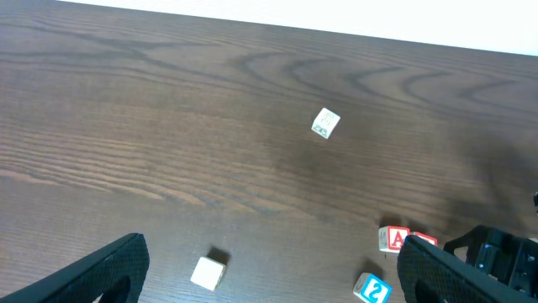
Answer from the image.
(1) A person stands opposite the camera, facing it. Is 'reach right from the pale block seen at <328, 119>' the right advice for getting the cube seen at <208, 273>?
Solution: yes
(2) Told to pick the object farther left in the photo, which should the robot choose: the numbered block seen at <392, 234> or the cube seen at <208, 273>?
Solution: the cube
